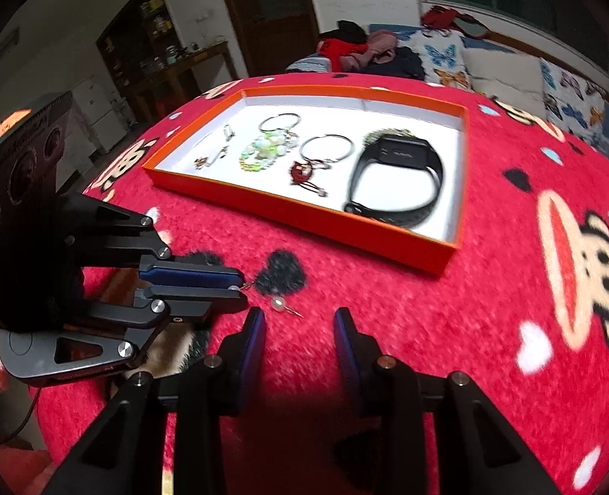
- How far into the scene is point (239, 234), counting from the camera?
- About 172 mm
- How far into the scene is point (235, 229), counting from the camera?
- About 176 mm
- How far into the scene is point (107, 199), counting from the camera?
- About 276 mm
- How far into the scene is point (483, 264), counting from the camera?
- About 127 mm
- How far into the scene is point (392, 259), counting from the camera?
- About 141 mm
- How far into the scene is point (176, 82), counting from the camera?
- About 1589 mm
